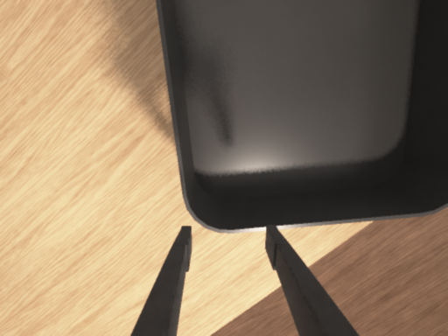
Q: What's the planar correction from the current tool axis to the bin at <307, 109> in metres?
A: right: 0.084, up: 0.075
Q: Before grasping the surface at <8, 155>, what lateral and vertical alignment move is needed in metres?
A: left: 0.216, up: 0.030
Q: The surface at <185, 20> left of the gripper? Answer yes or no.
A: Yes.
